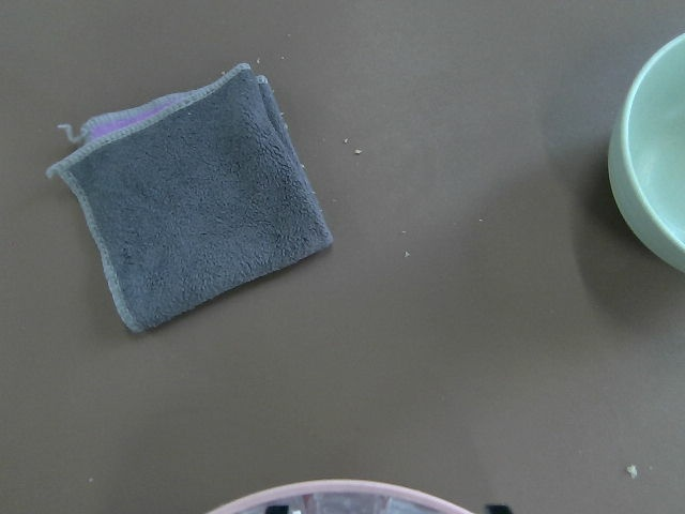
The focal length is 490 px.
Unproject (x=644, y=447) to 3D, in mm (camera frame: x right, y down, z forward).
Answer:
(155, 98, 253)

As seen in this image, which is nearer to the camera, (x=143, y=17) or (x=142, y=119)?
(x=142, y=119)

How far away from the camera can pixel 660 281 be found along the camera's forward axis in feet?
0.89

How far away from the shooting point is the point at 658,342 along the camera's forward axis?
0.865ft

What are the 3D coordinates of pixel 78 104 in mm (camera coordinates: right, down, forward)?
(-169, -96, 314)

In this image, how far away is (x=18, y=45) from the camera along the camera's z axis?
0.33 meters

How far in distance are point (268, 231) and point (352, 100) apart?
0.325ft

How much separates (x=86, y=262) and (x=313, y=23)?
204 millimetres

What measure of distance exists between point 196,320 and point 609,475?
0.23 m

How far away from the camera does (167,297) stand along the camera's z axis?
0.27m

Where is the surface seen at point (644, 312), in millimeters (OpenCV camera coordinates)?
(163, 31, 267)

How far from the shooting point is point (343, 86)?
0.31 m

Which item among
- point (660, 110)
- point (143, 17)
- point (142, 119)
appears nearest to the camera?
point (660, 110)

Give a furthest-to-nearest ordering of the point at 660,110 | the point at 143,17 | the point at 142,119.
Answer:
the point at 143,17 → the point at 142,119 → the point at 660,110

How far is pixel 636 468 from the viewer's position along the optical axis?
0.824 ft

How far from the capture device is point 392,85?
0.30 m

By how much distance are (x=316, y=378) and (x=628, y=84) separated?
253mm

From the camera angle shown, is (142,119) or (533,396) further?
(142,119)

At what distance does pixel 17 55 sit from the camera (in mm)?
325

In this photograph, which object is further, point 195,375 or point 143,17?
point 143,17

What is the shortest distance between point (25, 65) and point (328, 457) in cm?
31.2

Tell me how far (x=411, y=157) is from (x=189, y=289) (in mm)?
148

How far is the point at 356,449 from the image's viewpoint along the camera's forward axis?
0.26 m
